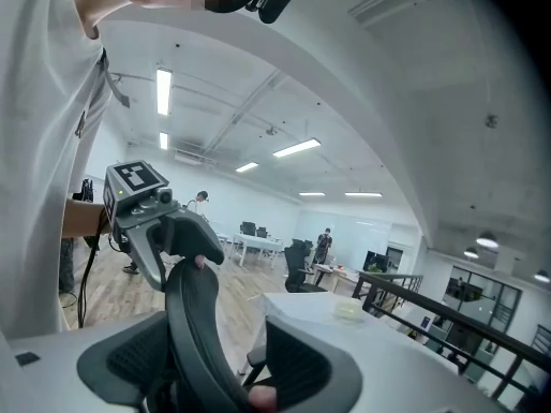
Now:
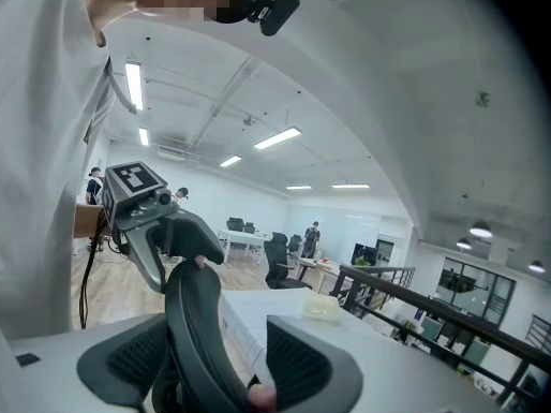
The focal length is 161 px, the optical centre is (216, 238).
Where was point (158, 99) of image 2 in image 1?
[182, 105]
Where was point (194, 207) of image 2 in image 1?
[209, 211]
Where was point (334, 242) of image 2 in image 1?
[346, 249]
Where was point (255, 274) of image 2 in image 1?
[270, 278]
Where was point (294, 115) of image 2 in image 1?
[312, 125]
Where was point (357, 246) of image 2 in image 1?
[369, 253]
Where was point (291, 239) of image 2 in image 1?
[305, 245]
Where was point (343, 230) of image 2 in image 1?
[354, 236]
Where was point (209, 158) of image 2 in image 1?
[225, 163]
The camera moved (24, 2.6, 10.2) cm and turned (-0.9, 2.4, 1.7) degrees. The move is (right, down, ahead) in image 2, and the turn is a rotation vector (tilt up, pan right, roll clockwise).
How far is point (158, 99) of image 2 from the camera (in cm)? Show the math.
Same point in image 1: (182, 105)
Lens distortion: too large to triangulate
Depth ≈ 248.9 cm
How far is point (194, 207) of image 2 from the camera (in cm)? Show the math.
Same point in image 1: (209, 211)
Lens distortion: small
With the camera's turn undone = (209, 211) rotated by (0.9, -2.4, -1.7) degrees = (201, 209)
Parallax in x = 201 − 194 = 7 px, too small to triangulate
Depth ≈ 508.1 cm
